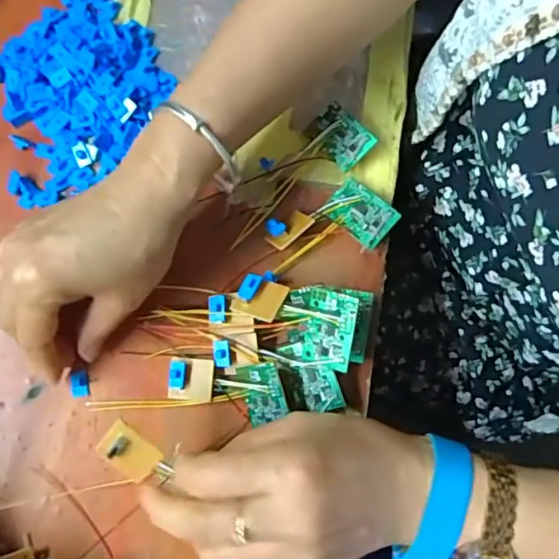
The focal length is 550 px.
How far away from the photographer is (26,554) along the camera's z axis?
0.311m

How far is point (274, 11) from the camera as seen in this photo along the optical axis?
0.968 feet

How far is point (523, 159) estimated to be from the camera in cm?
24.8

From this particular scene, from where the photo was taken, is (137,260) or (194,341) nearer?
(137,260)

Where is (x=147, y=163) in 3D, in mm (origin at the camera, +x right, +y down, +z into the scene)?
(-67, -59, 282)

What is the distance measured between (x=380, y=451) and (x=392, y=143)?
0.702ft

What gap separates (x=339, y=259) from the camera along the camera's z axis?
14.20 inches

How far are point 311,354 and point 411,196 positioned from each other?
0.521ft

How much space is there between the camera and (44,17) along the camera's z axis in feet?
1.318

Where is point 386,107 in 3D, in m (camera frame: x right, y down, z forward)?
(0.075, -0.121, 0.389)

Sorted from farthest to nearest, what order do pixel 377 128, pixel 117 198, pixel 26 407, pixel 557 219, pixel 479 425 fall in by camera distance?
pixel 479 425
pixel 377 128
pixel 26 407
pixel 117 198
pixel 557 219

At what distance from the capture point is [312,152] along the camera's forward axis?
0.365m

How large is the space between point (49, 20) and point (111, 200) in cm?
20.7

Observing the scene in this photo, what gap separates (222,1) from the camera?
407mm

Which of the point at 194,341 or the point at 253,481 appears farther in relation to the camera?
the point at 194,341

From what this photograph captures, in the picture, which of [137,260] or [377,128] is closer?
[137,260]

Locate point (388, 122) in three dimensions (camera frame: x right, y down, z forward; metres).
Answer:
(0.076, -0.110, 0.387)

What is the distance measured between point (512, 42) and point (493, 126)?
38 millimetres

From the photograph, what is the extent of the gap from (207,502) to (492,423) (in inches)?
11.54

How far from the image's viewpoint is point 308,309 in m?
0.320

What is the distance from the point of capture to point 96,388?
13.39 inches

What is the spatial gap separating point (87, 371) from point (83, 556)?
0.340 feet

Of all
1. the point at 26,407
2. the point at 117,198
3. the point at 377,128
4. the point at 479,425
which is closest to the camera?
the point at 117,198
